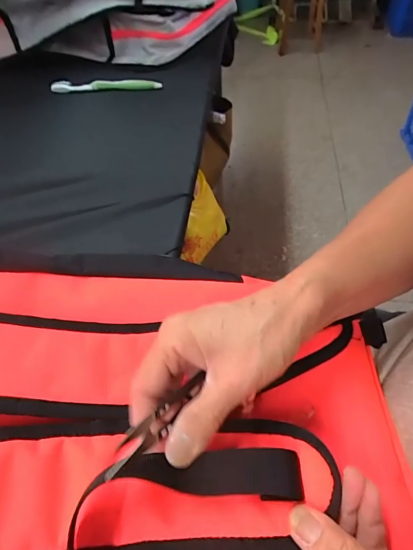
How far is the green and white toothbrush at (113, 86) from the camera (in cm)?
63.9
